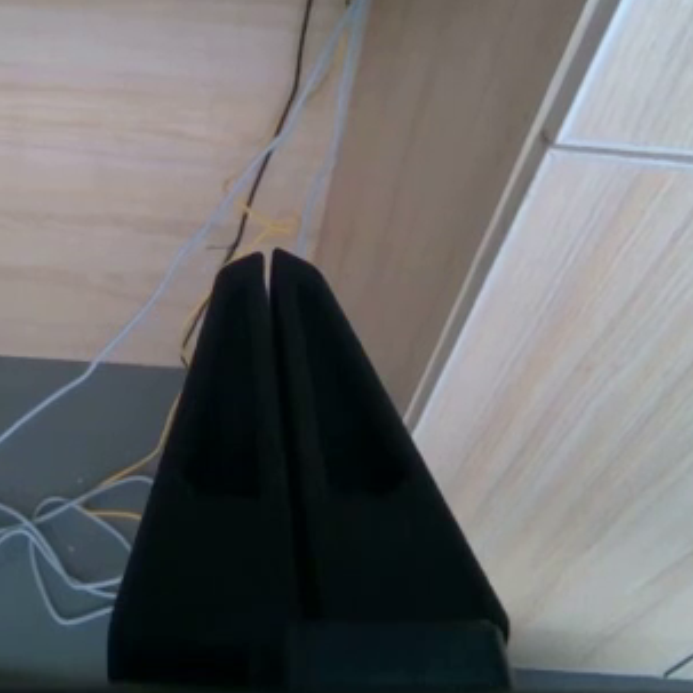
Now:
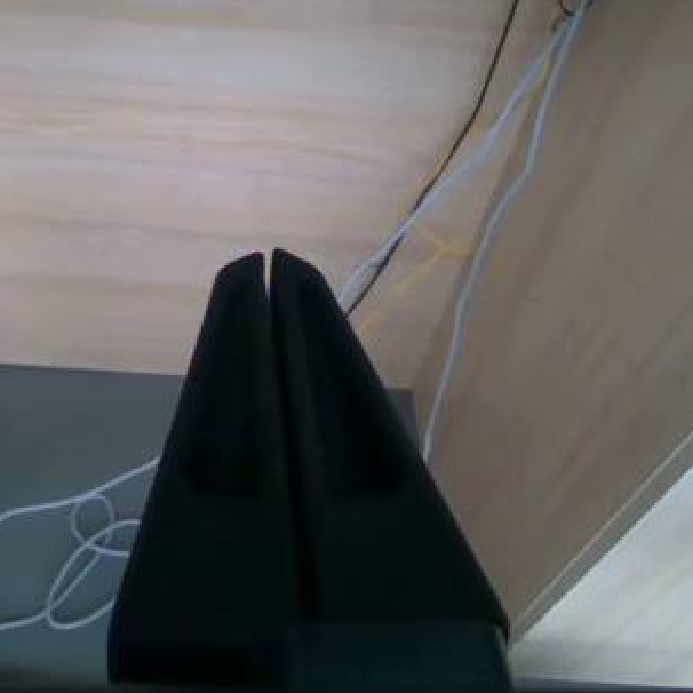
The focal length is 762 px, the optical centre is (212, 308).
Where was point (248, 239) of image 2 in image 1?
[97, 220]
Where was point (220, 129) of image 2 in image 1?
[48, 108]
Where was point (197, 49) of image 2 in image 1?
[10, 26]
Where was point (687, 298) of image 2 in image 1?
[418, 265]
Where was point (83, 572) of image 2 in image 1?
out of view
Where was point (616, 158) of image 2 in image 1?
[389, 130]
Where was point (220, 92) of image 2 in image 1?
[41, 71]
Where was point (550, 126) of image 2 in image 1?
[359, 103]
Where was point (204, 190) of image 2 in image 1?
[45, 172]
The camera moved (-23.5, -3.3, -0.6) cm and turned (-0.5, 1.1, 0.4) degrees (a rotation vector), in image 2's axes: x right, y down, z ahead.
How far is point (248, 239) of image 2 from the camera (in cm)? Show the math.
In image 1: (97, 220)
Lens distortion: small
Without the rotation = (97, 220) rotated by (0.5, -1.1, -0.4) degrees = (81, 214)
Parallax in x = 81 - 248 = -167 px
Pixels from centre = 81 - 212 = -131 px
Depth = (focal length * move right - pixels from centre * move ahead) / parallax = (762 * (-23.5) - (-131) * (-0.6)) / (-167) = (-17907 - 78.6) / (-167) = -17985.6 / (-167) = 107.7 cm
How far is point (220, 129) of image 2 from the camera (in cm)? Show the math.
In image 1: (48, 108)
Lens distortion: small
Without the rotation = (48, 108) rotated by (0.5, -1.1, -0.4) degrees = (31, 101)
Parallax in x = 31 - 220 = -189 px
Pixels from centre = 31 - 212 = -181 px
Depth = (focal length * move right - pixels from centre * move ahead) / parallax = (762 * (-23.5) - (-181) * (-0.6)) / (-189) = (-17907 - 108.6) / (-189) = -18015.6 / (-189) = 95.3 cm
